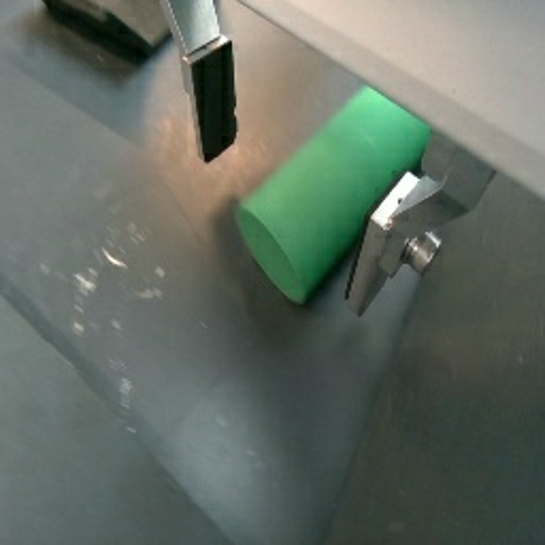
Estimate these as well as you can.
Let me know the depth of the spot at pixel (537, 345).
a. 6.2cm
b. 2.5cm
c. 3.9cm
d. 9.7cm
d. 9.7cm
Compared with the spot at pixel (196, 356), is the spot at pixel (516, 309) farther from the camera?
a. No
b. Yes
a. No
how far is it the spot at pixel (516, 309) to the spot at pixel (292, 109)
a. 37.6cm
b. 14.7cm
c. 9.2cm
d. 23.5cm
b. 14.7cm
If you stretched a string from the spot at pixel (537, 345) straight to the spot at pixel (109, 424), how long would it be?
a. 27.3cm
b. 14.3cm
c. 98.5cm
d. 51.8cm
b. 14.3cm
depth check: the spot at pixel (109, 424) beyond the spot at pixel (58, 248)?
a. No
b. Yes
a. No
